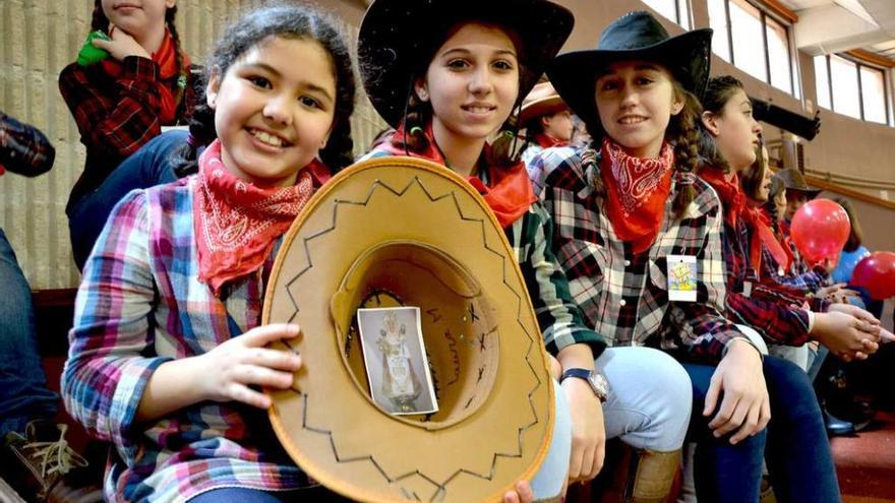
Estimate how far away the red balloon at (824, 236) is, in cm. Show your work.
Endpoints: (819, 198), (819, 264)
Actual span ≈ 27.2 cm
Apparent span = 264 - 198 = 66 px
Focal length ≈ 720 px
Depth = focal length · actual span / apparent span = 720 · 27.2 / 66 = 296.7 cm
